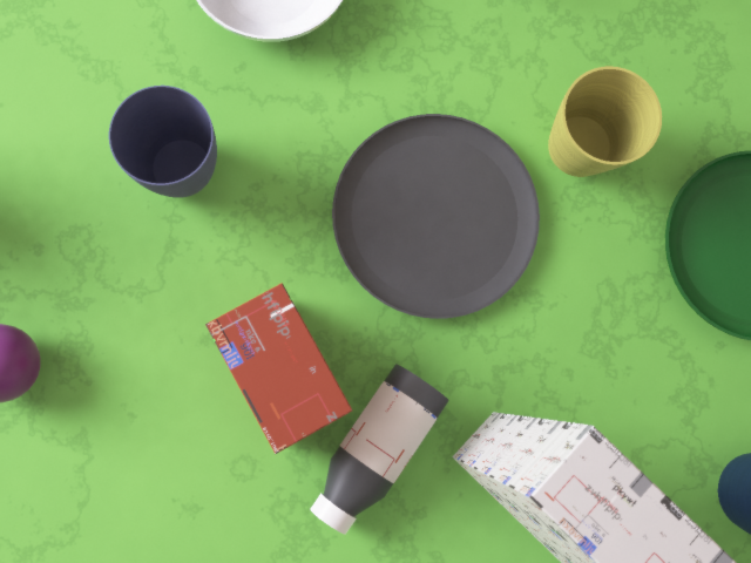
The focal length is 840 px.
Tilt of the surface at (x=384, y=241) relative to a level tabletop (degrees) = 0
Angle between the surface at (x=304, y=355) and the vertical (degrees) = 90
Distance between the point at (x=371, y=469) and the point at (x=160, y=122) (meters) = 0.29
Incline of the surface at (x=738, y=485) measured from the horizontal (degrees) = 87
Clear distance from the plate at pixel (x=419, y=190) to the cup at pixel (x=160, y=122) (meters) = 0.09
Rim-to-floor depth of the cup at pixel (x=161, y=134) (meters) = 0.08
